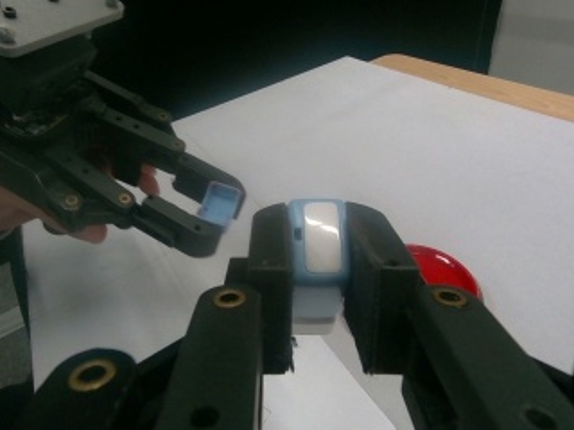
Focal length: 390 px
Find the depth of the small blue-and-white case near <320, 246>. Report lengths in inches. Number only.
3.6
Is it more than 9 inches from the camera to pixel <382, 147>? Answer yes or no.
yes
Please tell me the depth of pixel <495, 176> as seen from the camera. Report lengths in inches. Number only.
13.1
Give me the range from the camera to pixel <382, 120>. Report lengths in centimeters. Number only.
43.9
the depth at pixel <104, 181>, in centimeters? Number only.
17.9
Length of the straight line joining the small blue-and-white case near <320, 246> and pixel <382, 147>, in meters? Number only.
0.325
